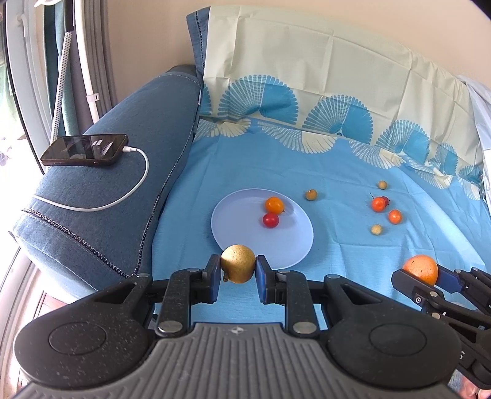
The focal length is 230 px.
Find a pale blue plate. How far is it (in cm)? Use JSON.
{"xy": [242, 233], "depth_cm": 42.1}
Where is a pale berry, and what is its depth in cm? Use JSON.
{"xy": [376, 229], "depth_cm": 44.5}
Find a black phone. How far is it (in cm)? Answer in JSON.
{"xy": [84, 149], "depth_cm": 29.3}
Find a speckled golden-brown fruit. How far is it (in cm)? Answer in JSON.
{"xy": [238, 268], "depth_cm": 13.4}
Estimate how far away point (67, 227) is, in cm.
21.9
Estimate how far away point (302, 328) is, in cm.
6.0
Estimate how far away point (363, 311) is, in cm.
6.3
